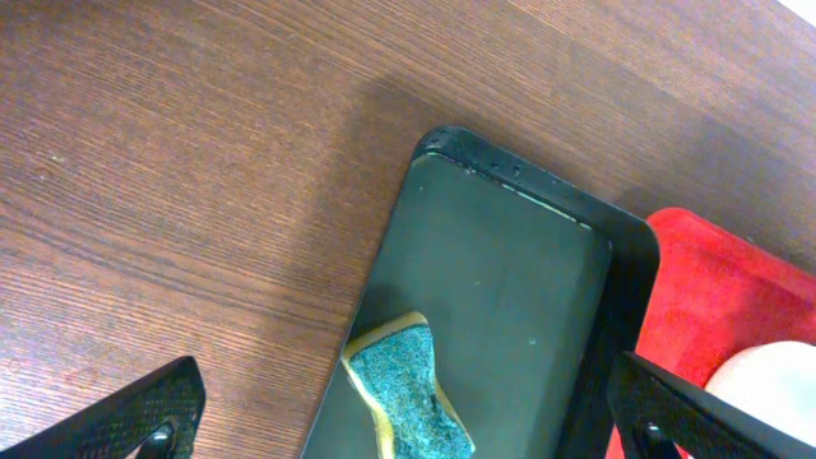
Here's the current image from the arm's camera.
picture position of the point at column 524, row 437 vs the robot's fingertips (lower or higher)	lower
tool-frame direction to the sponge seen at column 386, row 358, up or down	down
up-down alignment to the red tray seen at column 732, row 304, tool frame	down 5.5 inches
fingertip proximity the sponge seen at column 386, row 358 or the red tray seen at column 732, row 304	the sponge
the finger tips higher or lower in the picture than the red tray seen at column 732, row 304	lower
